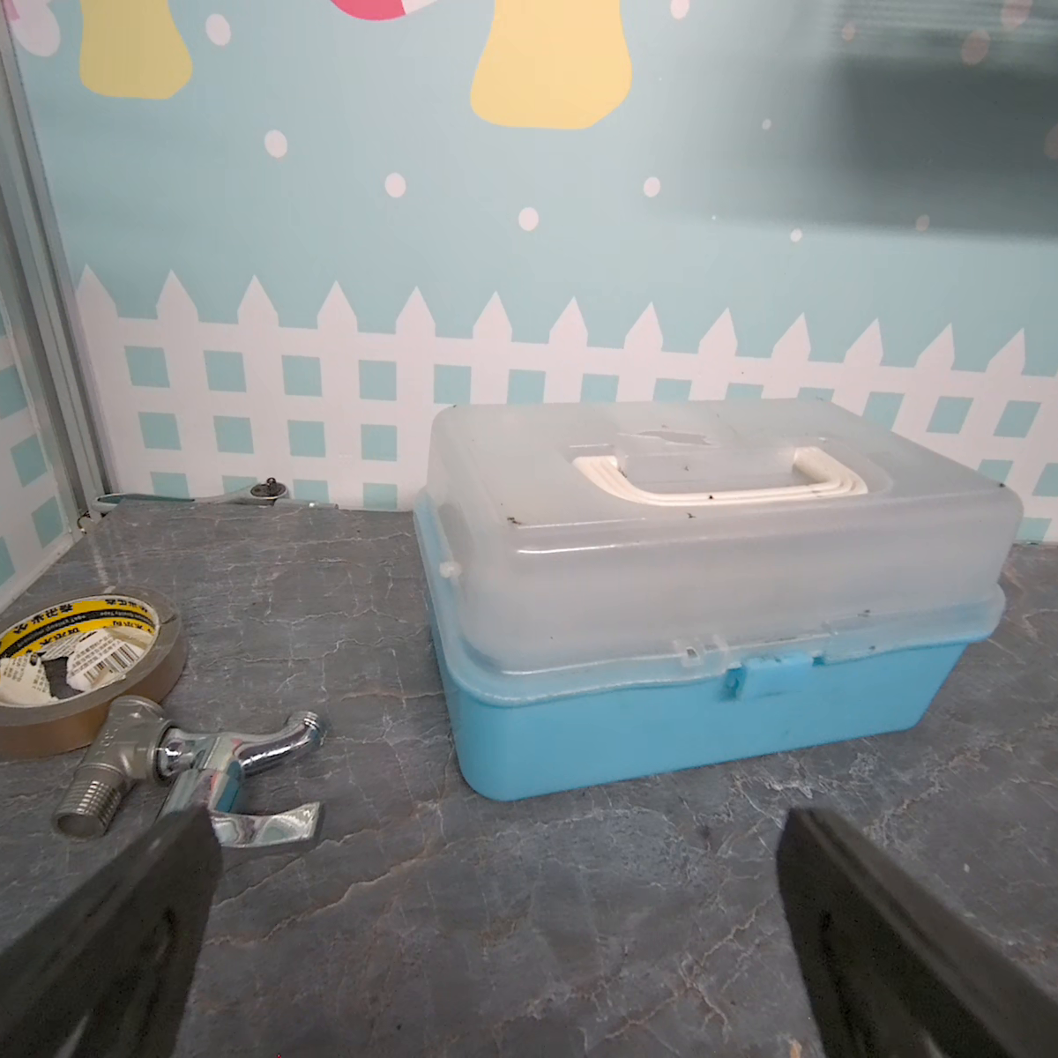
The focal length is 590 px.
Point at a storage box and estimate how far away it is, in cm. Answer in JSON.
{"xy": [711, 578], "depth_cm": 23.0}
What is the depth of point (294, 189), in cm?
41.1
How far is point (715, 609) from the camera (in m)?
0.235
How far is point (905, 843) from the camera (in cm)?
26.0
